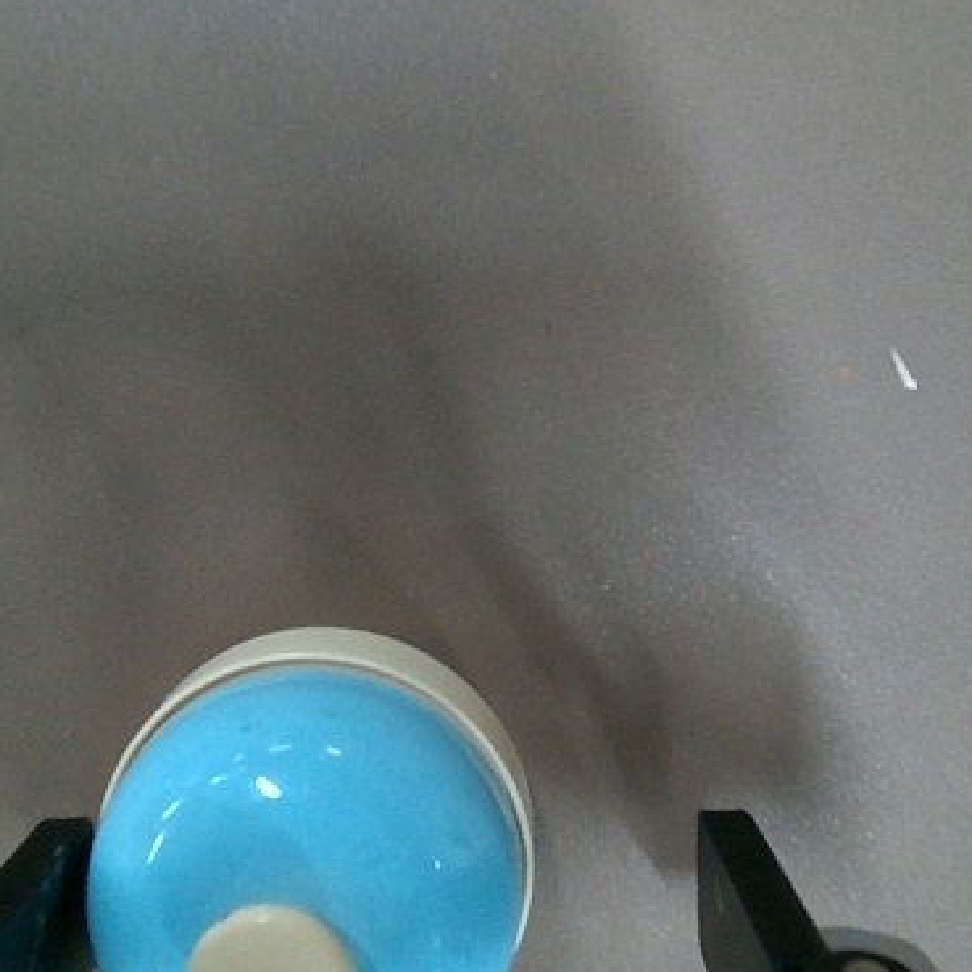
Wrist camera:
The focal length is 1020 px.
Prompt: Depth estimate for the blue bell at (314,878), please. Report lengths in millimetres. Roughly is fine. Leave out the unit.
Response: 117

